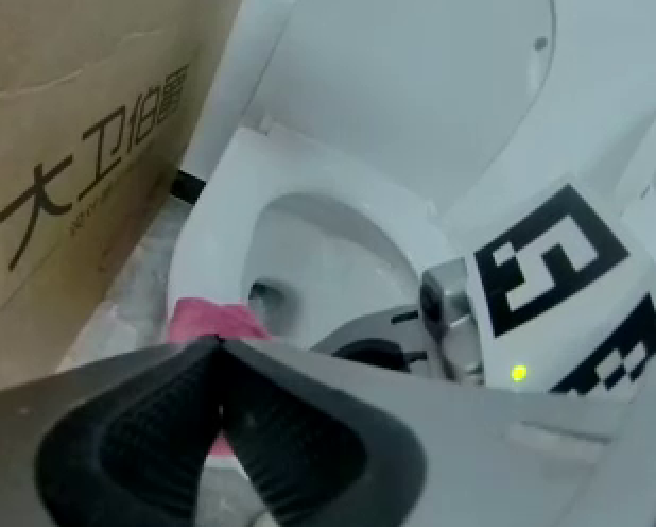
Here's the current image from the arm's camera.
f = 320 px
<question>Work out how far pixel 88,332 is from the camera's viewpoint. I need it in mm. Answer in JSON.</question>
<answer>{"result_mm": 496}</answer>
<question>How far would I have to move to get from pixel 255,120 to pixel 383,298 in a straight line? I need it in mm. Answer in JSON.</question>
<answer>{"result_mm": 326}</answer>
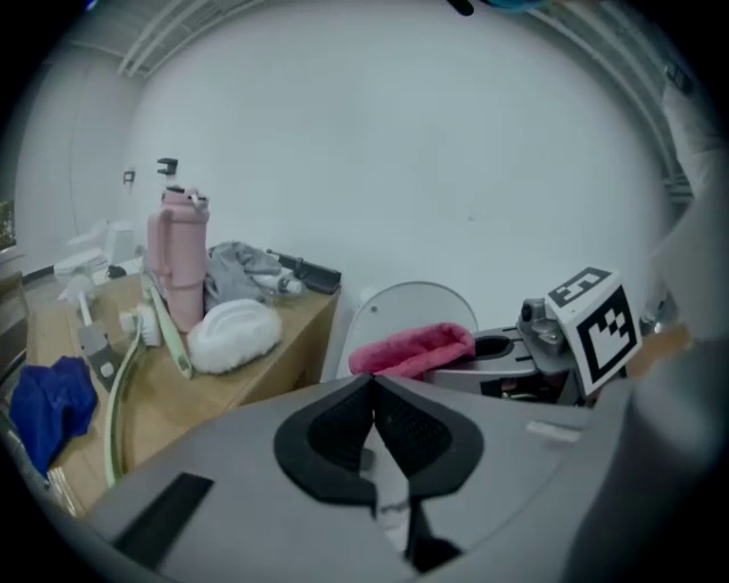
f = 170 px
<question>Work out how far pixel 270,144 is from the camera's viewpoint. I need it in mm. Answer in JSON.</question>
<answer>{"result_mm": 543}</answer>
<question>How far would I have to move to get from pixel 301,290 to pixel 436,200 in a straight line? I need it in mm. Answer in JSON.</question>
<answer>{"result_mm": 549}</answer>
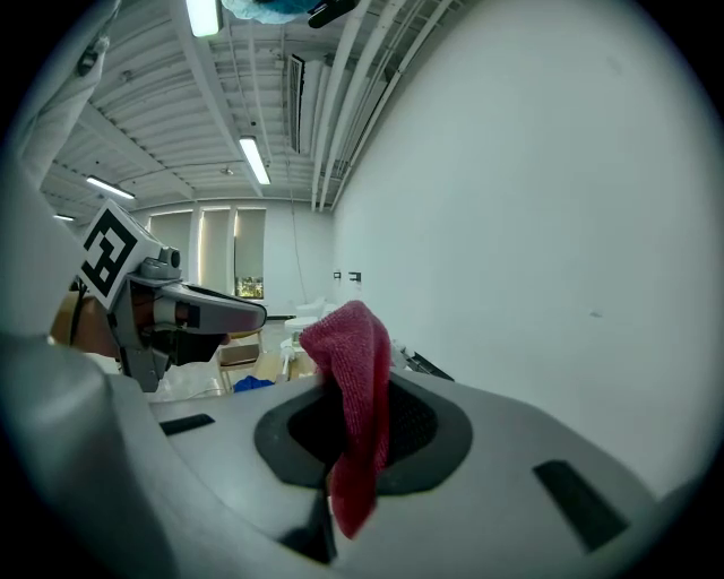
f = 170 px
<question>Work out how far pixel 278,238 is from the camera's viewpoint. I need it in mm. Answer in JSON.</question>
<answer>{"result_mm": 3527}</answer>
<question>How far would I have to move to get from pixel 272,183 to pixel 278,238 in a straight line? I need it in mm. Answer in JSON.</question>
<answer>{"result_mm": 1179}</answer>
